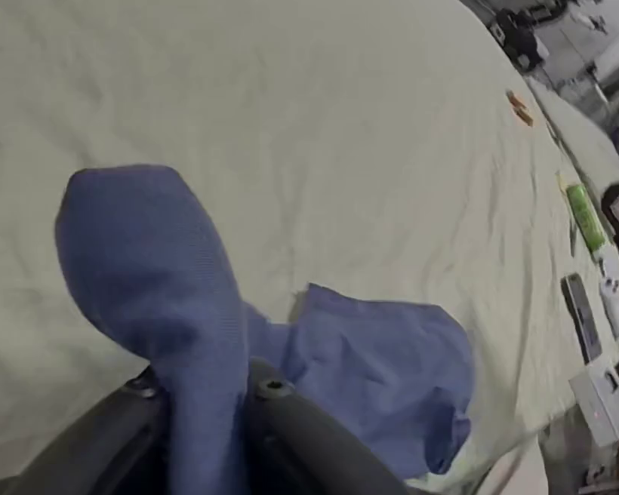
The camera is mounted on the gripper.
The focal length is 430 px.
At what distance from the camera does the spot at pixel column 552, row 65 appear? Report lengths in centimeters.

~440.6 cm

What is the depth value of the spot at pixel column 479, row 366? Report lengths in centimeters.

~45.8 cm

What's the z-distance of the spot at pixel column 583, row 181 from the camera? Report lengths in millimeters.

~1627 mm

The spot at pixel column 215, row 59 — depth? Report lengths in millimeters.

~409 mm

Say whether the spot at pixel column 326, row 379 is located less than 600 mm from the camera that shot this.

yep

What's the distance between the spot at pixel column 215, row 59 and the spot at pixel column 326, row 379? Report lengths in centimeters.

~32.7 cm

